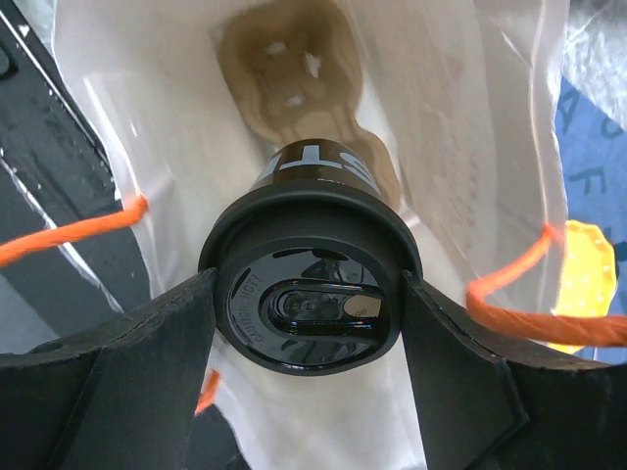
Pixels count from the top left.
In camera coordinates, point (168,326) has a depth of 102 mm.
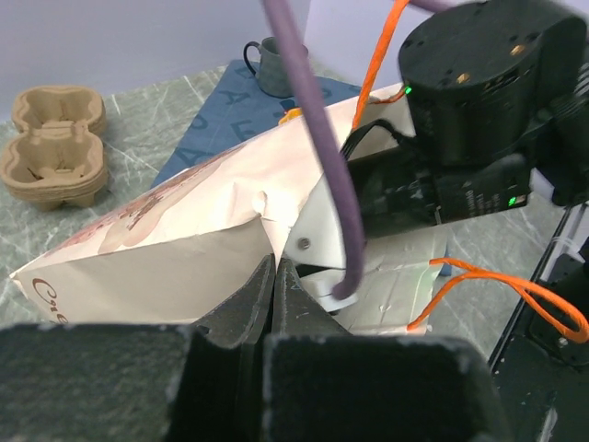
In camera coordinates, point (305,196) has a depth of 145 mm.
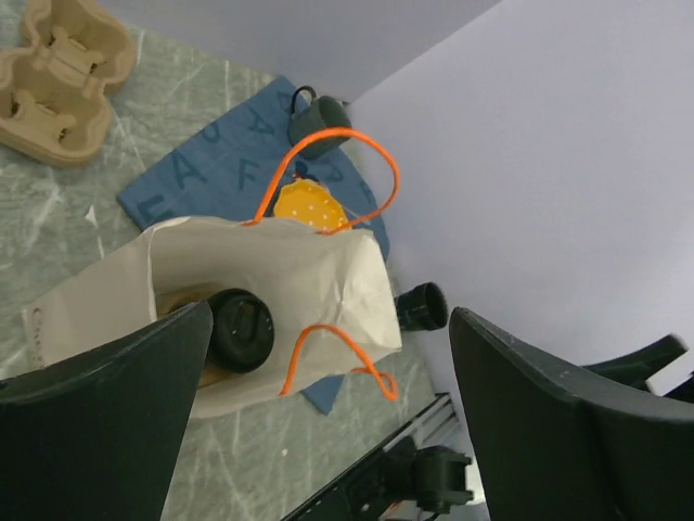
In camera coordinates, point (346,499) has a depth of 630 mm.
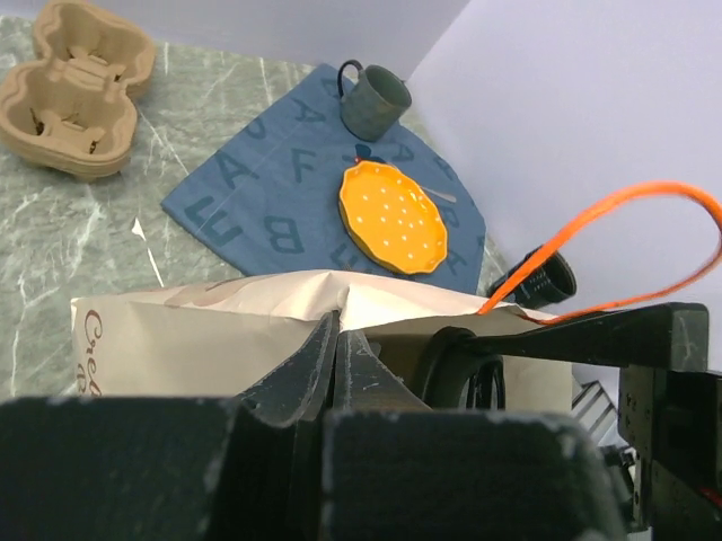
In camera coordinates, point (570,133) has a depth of 736 mm.
